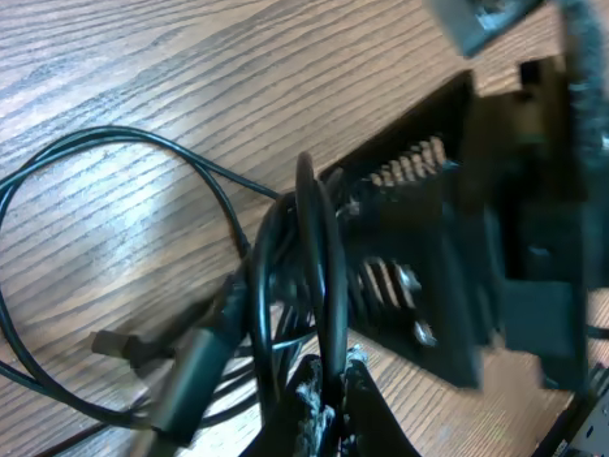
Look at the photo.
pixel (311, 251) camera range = 0.10 m
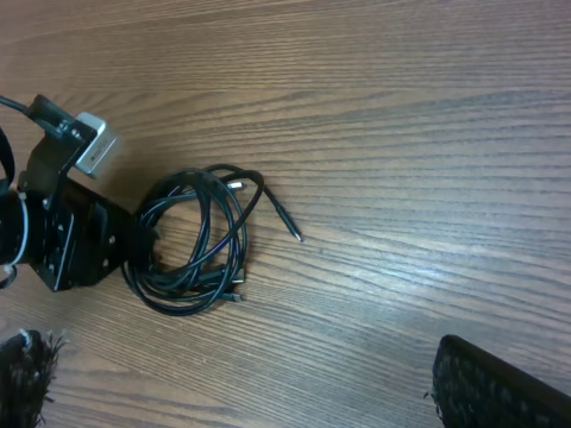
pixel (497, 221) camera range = 0.29 m
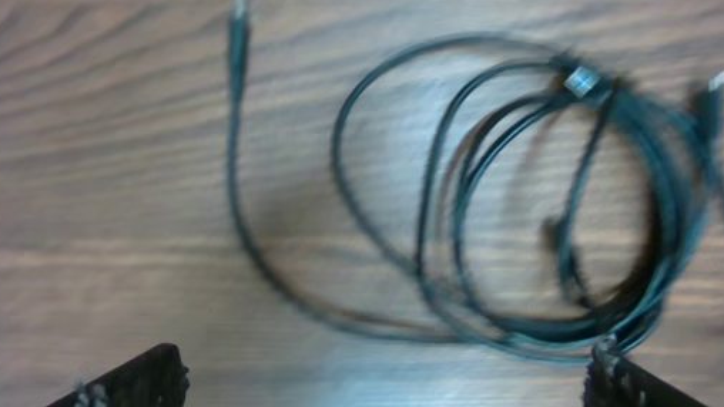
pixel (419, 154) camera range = 0.25 m
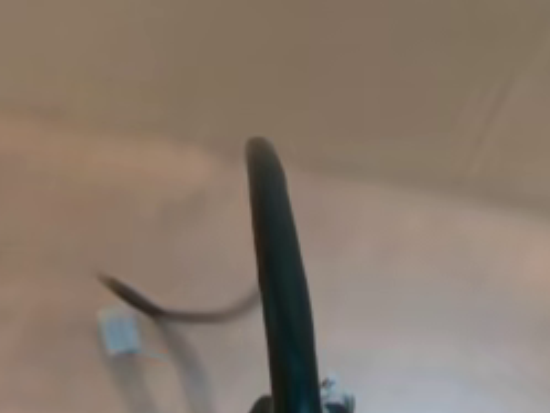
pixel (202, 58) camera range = 0.55 m
